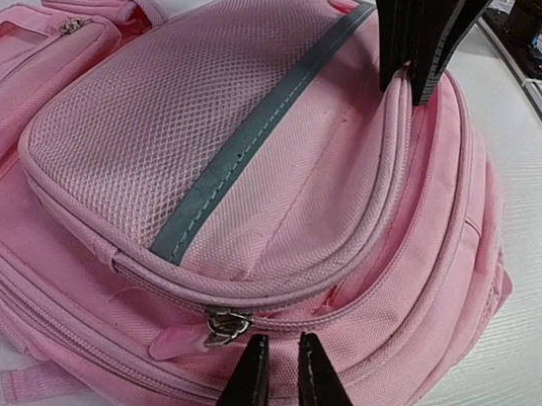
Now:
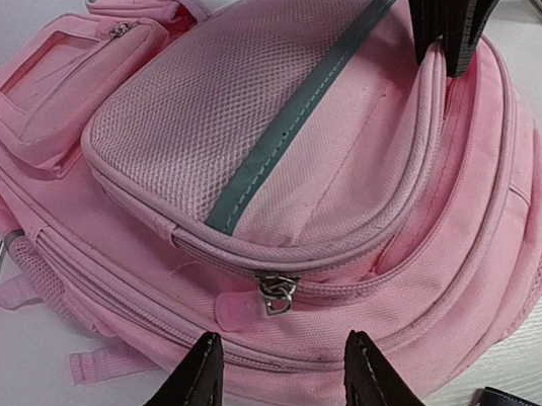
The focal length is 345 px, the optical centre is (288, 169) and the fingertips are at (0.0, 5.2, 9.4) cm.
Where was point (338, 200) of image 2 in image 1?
[296, 231]
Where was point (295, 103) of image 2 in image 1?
[252, 123]
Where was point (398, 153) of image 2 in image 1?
[362, 183]
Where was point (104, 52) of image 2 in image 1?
[52, 48]
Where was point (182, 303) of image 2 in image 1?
[121, 331]
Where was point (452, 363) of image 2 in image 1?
[405, 396]
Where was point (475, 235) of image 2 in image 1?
[432, 266]
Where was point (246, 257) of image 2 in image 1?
[195, 291]
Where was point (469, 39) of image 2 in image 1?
[436, 69]
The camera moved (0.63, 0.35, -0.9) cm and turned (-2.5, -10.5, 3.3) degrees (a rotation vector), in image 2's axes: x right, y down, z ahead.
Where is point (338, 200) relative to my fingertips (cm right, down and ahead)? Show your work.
In image 1: (296, 231)
Lens distortion: small
With the camera's turn undone = (296, 231) rotated by (2.5, 10.5, -3.3) degrees = (363, 214)
Shift in x = 363 − 338 = 25 px
Pixels from centre = 363 − 288 = 75 px
Depth = (focal length × move right − pixels from centre × move ahead) ÷ shift = (345 × 0.63 − 75 × (-0.9)) ÷ 25 = (217.35 − (-67.5)) ÷ 25 = 284.85 ÷ 25 = 11.4 cm
Right of the camera = (x − centre x) × depth ÷ focal length = (338 − 288) × 11.4 ÷ 345 = 1.7 cm
Down from the camera = (y − centre y) × depth ÷ focal length = (200 − 169) × 11.4 ÷ 345 = 1.0 cm
From the fingertips = (right, down, depth) − fingertips = (1.7, 1.0, 11.4) − (0.0, 5.2, 9.4) = (1.7, -4.2, 2.0) cm
Is that point where the fingertips would close? no
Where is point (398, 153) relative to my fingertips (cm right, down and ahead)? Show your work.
In image 1: (362, 183)
Lens distortion: too large to triangulate
Depth by eye ≈ 11.2 cm
Right of the camera ≈ 3.7 cm
Down from the camera ≈ -0.6 cm
From the fingertips = (right, down, depth) − fingertips = (3.7, -0.6, 11.2) − (0.0, 5.2, 9.4) = (3.7, -5.8, 1.8) cm
Is that point where the fingertips would close? no
